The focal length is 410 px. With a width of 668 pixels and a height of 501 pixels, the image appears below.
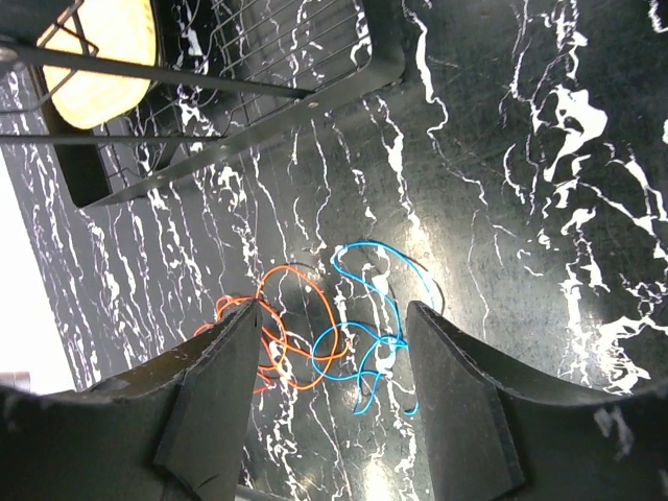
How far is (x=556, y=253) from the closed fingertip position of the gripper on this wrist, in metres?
0.197

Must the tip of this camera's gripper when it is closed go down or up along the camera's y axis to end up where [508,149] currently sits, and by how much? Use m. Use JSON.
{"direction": "up", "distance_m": 0.091}

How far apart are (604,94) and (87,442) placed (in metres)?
0.296

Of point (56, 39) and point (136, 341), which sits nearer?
point (56, 39)

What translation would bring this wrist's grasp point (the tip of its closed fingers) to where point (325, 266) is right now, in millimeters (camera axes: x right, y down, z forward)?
(-10, -8, 232)

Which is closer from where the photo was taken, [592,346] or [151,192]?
[592,346]

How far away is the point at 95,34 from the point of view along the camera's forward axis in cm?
41.1

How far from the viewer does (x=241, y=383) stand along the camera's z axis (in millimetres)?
117

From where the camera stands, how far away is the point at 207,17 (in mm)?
392

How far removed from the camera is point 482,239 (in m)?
0.300

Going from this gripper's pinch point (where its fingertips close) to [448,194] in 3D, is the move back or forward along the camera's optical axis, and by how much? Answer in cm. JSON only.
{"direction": "forward", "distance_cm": 15.7}

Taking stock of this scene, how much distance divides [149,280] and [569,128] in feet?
1.646

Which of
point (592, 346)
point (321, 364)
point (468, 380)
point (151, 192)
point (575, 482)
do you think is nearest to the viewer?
point (575, 482)

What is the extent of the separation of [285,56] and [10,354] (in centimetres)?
74.3

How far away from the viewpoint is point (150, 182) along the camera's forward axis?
422 mm

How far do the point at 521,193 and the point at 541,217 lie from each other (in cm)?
2.1

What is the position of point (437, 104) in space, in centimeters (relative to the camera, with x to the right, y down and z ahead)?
(7.2, -10.9, 29.6)

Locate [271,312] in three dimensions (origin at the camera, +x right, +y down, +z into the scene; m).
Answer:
(-0.070, 0.061, 0.432)

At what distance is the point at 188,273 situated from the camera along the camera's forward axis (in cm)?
49.3

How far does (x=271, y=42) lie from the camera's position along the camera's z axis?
14.09 inches

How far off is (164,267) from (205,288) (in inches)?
2.96

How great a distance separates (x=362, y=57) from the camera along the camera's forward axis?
318mm

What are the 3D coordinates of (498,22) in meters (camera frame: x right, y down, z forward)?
(0.104, -0.152, 0.264)

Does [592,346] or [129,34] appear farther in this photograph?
[129,34]

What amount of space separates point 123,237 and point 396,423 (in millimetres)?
426

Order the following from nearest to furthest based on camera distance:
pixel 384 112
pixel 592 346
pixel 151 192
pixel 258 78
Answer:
pixel 592 346, pixel 384 112, pixel 258 78, pixel 151 192

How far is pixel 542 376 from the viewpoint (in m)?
0.080
